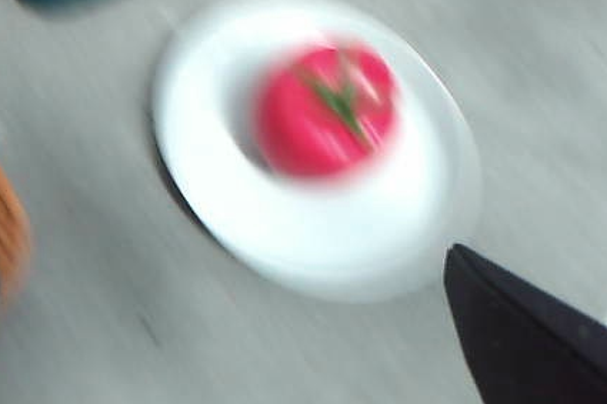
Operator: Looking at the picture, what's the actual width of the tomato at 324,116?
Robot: 0.071 m.
